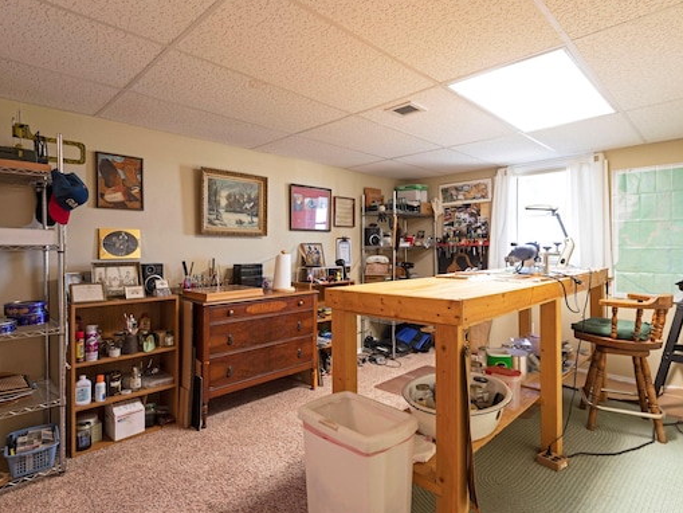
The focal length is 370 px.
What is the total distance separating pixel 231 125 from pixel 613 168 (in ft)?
11.3

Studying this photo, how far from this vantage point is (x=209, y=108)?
235 centimetres

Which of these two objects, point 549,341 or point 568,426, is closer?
point 549,341

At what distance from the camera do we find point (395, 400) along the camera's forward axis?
3.02 m

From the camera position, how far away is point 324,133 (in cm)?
293

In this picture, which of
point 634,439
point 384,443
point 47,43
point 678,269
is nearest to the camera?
point 384,443

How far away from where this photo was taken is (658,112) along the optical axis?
8.55 ft

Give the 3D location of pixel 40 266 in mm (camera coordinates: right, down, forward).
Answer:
(-1921, 63, 2266)

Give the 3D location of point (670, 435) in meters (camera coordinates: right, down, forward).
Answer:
(2.08, 1.13, 2.53)

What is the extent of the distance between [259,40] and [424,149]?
7.13 ft

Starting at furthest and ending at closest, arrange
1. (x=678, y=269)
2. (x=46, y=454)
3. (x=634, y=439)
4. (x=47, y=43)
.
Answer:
1. (x=678, y=269)
2. (x=634, y=439)
3. (x=46, y=454)
4. (x=47, y=43)

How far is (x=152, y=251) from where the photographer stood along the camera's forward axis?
2776 mm

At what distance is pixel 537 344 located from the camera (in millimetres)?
2827

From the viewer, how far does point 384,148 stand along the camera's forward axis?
3408 mm

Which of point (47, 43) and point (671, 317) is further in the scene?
point (671, 317)

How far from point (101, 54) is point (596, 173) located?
13.1 feet

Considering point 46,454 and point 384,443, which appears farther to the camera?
point 46,454

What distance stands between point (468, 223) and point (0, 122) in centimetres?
428

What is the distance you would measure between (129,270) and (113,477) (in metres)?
1.30

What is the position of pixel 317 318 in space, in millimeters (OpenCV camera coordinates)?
(-234, 573, 3454)

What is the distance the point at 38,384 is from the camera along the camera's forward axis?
219cm

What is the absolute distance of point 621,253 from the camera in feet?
11.8

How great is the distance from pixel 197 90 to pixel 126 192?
3.40ft
